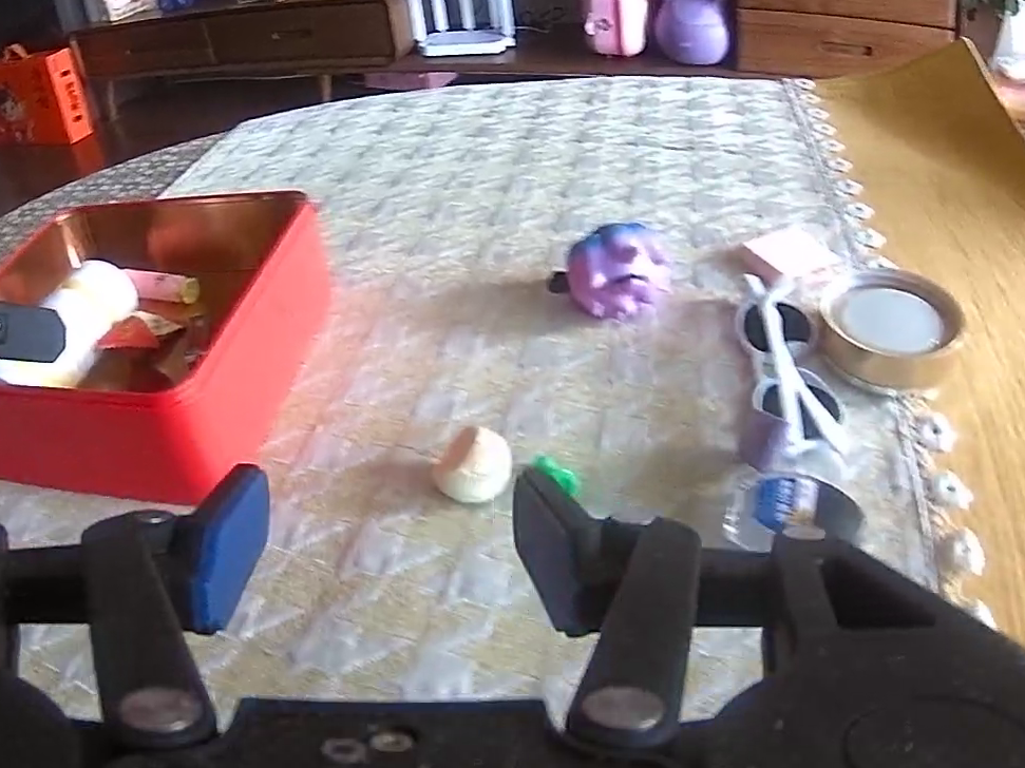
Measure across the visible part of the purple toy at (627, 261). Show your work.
Actual size ≈ 5.5 cm
Edges: (579, 310), (656, 233)
Size in the image = √((656 - 579)² + (310 - 233)²) = 109 px
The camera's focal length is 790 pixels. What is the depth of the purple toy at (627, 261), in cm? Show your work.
Distance = focal length · actual size / size in the image = 790 · 5.5 / 109 = 39.9 cm
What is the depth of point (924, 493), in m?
0.263
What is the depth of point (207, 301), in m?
0.468
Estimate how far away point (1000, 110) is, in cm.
47.0
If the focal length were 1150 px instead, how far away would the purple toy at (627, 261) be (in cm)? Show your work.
Distance = focal length · actual size / size in the image = 1150 · 5.5 / 109 = 58.0 cm
